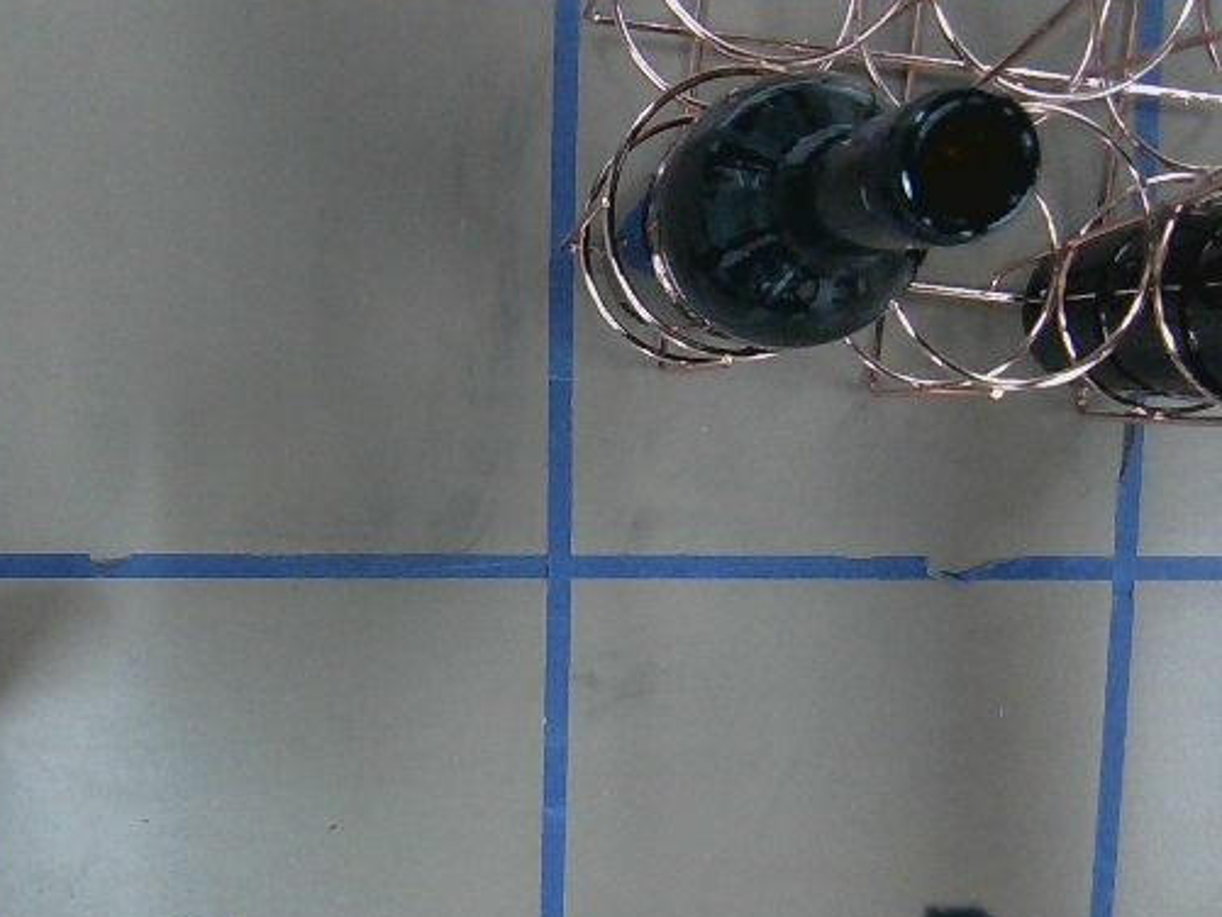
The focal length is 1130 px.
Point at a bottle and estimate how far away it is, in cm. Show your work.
Pixel: (786, 218)
Endpoints: (751, 88), (903, 288)
Span in pixels = √((903 - 751)² + (288 - 88)²) = 251 px
Physical span ≈ 6.4 cm
Depth = focal length · physical span / span in pixels = 1130 · 6.4 / 251 = 28.8 cm
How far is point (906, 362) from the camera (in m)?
0.460
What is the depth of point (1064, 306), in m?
0.412
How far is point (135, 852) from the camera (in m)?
0.467
